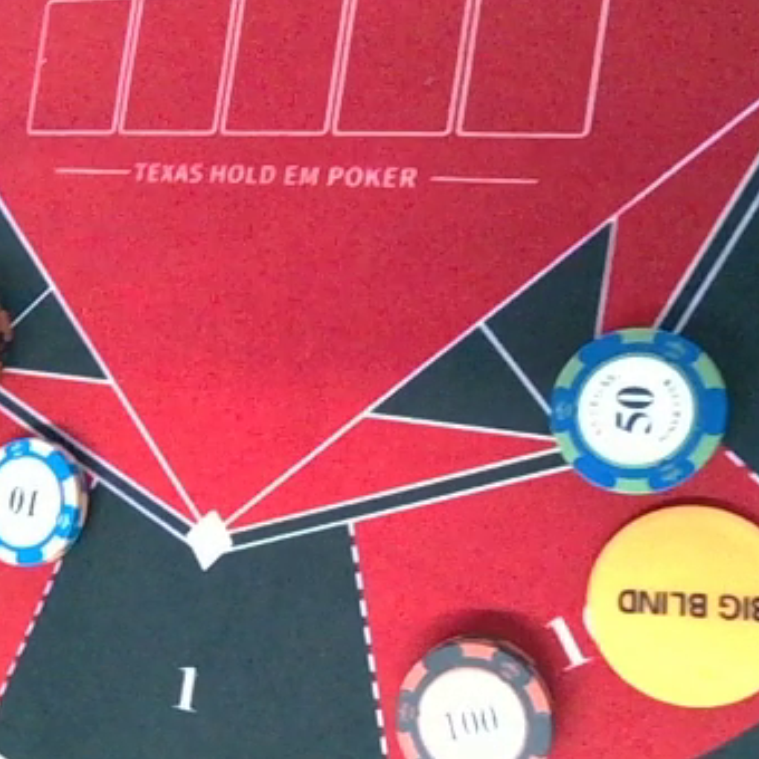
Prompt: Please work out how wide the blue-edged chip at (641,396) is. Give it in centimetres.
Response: 4.0 centimetres

